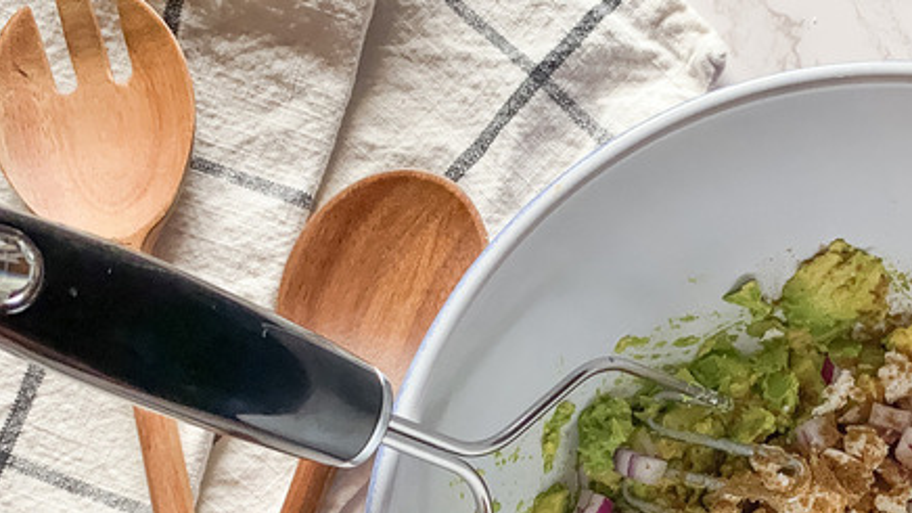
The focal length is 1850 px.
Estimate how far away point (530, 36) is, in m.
0.587
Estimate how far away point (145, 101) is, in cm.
57.3
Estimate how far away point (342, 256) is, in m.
0.579
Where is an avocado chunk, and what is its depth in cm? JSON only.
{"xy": [835, 292], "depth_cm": 56.1}
